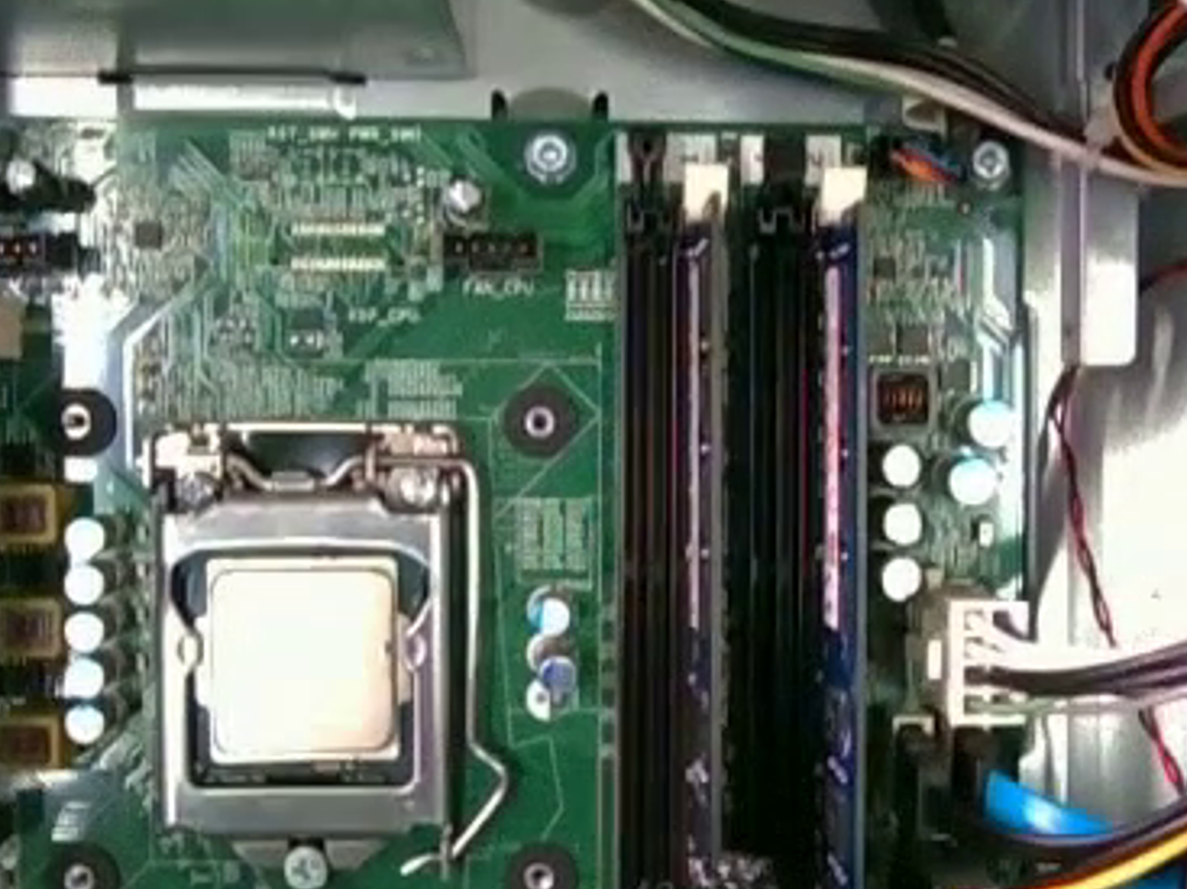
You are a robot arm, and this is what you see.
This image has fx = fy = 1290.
Query: width of the processor socket? Reply in plain English.
Result: I'd say 48 mm.
Query: Tell me how far into the scene the processor socket sits, measured from the camera. Reply in plain English.
Result: 203 mm or so.
Query: Let me know the depth of the motherboard. Reply in plain English.
Result: It's roughly 208 mm from the lens.
